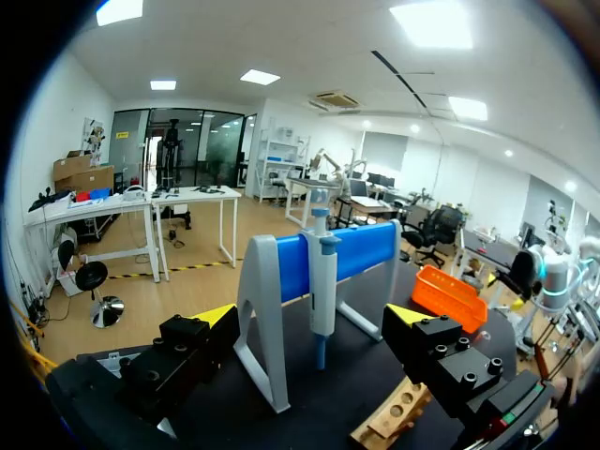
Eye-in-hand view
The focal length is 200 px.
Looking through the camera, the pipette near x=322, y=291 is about 204 mm away.
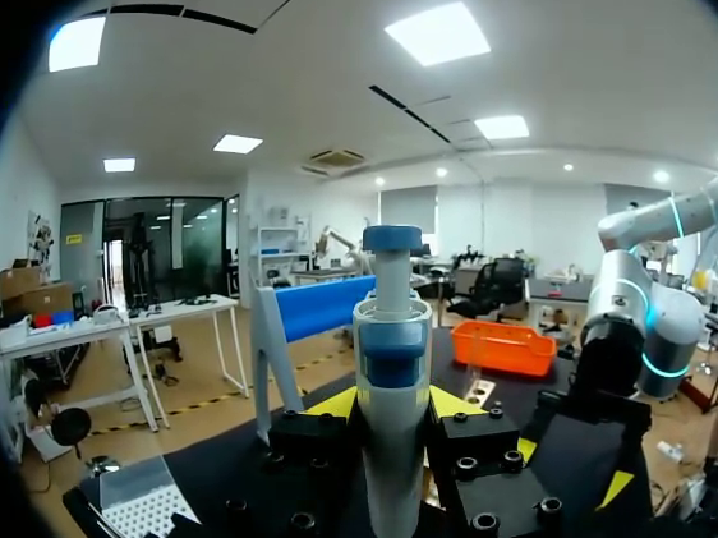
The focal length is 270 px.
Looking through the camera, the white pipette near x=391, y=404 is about 73 mm away.
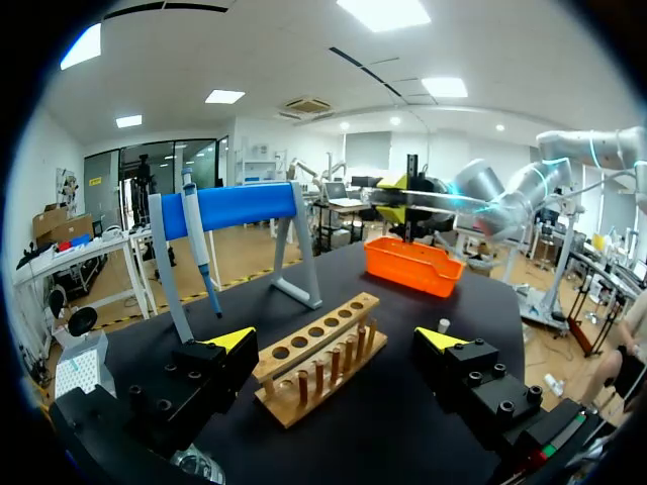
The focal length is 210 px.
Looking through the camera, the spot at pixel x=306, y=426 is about 207 mm away.
